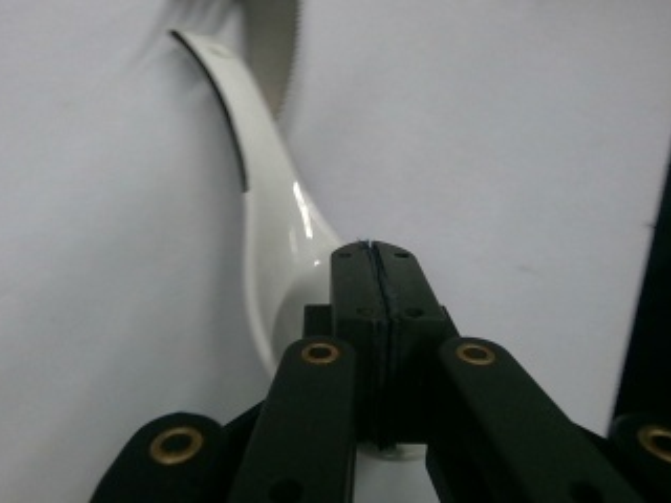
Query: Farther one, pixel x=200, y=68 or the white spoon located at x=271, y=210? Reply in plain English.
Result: Comparing the white spoon located at x=271, y=210 and pixel x=200, y=68, the more distant object is pixel x=200, y=68.
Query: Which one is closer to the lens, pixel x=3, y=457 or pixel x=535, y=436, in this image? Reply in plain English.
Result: Of pixel x=3, y=457 and pixel x=535, y=436, the lower depth value goes to pixel x=535, y=436.
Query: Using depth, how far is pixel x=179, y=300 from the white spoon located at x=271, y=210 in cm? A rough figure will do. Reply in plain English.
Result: The white spoon located at x=271, y=210 lies at a distance from pixel x=179, y=300 of about 3 cm.
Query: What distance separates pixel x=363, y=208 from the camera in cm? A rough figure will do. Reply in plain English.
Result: The camera sees pixel x=363, y=208 at a depth of 13 cm.
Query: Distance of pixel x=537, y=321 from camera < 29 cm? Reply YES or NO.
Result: YES
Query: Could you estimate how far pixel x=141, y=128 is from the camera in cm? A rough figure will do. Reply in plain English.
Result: The range from the camera to pixel x=141, y=128 is 13 cm.
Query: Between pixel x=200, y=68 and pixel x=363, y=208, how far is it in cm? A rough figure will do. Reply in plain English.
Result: The straight-line distance between pixel x=363, y=208 and pixel x=200, y=68 is 7 cm.
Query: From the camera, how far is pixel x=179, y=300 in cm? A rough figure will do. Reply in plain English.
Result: Along the camera's viewing axis, pixel x=179, y=300 is 12 cm out.
